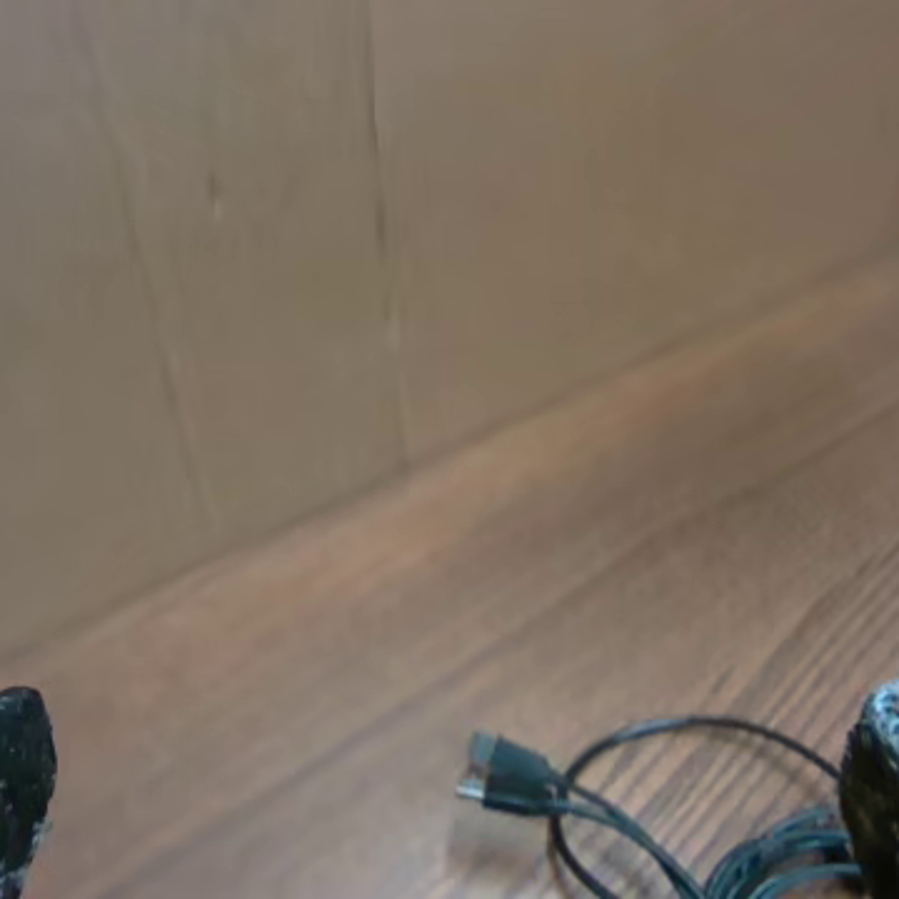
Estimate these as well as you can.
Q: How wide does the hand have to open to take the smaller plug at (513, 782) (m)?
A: ~0.030 metres
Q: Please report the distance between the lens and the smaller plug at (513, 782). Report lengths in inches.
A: ~14.7 inches
